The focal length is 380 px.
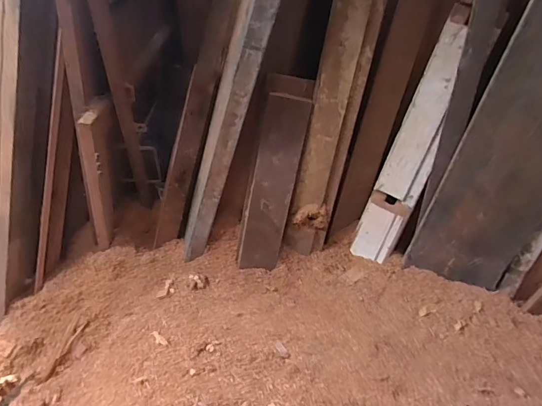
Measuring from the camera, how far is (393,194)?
1.192 m

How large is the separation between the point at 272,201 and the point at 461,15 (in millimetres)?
707

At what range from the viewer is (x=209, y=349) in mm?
1130

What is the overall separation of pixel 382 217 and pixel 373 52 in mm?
498

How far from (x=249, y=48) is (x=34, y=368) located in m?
1.278

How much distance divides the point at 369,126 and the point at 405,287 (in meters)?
0.513

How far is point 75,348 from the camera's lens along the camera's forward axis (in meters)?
1.312

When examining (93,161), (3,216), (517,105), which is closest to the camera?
(517,105)

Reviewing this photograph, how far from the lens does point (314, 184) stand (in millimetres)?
1195

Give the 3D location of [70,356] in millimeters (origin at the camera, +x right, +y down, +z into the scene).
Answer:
(-708, 544, 1303)

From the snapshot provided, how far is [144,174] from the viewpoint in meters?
1.348

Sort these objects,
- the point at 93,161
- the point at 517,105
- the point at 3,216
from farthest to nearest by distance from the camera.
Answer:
the point at 3,216
the point at 93,161
the point at 517,105

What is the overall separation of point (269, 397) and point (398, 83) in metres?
0.940

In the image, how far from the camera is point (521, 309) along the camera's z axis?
3.913 ft

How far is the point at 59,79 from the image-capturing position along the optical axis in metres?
1.081

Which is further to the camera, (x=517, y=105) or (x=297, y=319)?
(x=297, y=319)

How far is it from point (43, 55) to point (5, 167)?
370 millimetres

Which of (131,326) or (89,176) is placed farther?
(131,326)

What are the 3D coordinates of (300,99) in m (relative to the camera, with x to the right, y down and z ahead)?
(0.085, -0.300, 1.101)

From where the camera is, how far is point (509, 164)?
1.051m

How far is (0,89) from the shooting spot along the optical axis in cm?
106.6

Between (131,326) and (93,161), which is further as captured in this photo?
(131,326)

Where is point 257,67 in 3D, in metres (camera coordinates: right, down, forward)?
(-0.037, -0.352, 0.982)
